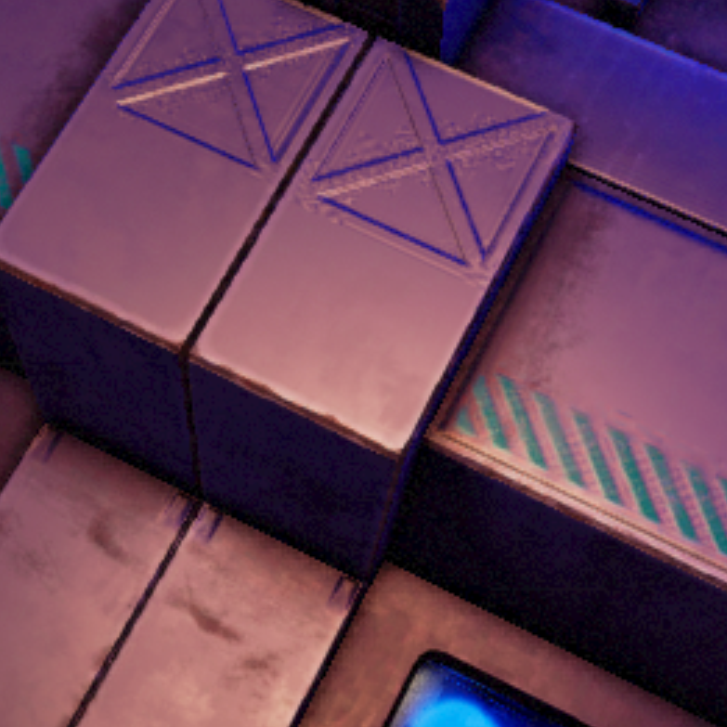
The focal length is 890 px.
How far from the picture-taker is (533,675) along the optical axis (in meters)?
2.02

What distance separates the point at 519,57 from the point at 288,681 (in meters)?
1.43

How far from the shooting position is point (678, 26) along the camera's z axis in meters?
2.24

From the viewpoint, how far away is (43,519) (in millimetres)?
2061

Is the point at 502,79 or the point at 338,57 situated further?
the point at 502,79

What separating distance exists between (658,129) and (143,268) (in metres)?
1.08

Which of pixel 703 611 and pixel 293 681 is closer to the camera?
pixel 703 611

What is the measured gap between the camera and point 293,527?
1.95 m

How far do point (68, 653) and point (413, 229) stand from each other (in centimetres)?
119

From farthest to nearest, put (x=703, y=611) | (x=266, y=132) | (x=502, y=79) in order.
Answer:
(x=502, y=79) → (x=266, y=132) → (x=703, y=611)

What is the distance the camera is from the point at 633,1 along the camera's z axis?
2.16 m

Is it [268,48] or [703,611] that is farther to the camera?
[268,48]

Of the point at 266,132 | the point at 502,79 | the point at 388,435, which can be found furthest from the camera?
the point at 502,79

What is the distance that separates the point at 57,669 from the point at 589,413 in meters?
1.28

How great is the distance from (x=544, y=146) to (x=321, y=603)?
106cm

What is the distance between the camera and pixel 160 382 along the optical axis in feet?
5.70

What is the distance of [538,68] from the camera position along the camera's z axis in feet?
6.54

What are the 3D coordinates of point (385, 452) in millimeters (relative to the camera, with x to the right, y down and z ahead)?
(39, 164, 1548)

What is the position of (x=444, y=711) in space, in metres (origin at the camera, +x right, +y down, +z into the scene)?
(0.21, 0.89, 2.15)

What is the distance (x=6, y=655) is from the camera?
1.94m

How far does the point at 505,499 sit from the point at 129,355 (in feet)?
2.52

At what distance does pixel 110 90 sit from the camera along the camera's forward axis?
1837 millimetres

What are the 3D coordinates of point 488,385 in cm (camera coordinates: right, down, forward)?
(24, 5, 173)
